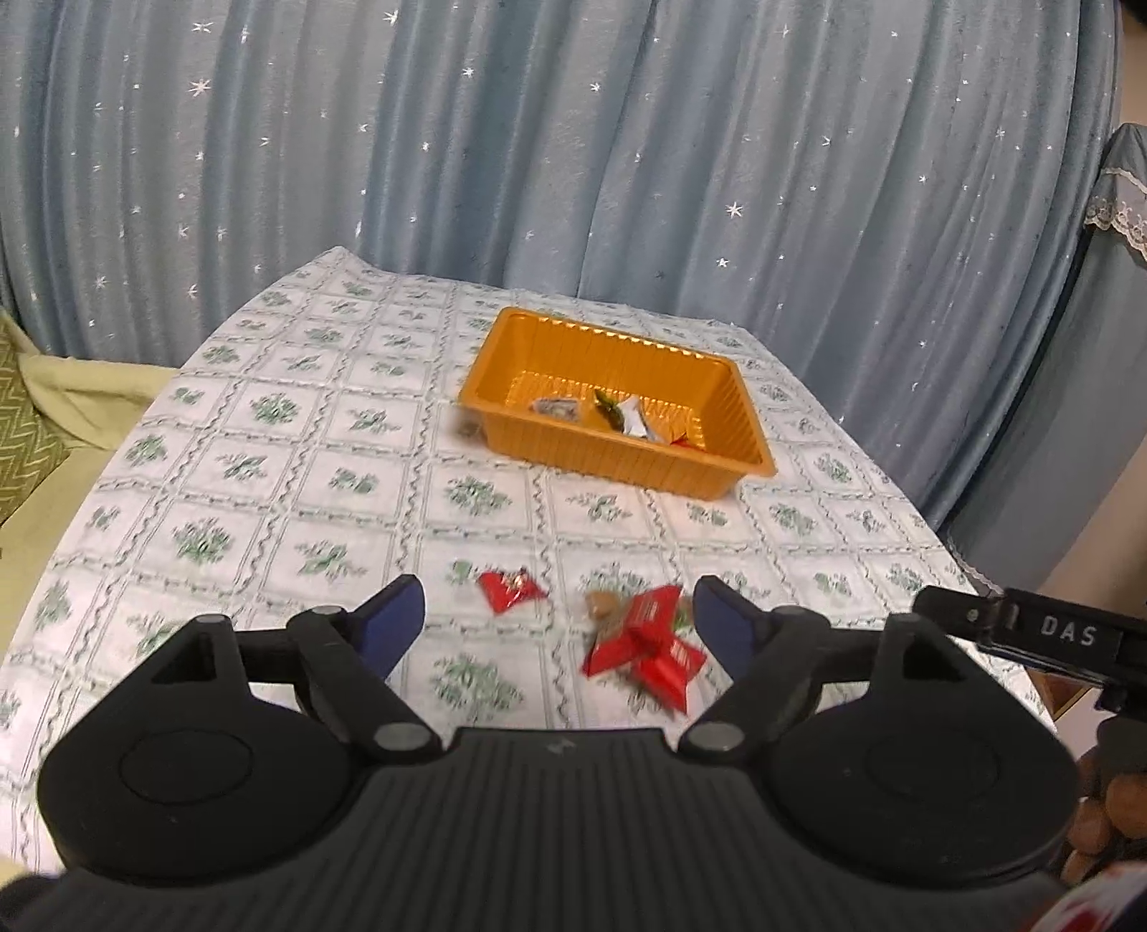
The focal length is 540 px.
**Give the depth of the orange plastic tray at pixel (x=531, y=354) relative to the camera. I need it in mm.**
591 mm

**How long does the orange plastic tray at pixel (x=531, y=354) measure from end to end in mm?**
273 mm

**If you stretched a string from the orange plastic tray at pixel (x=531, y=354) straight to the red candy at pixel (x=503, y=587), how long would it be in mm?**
321 mm

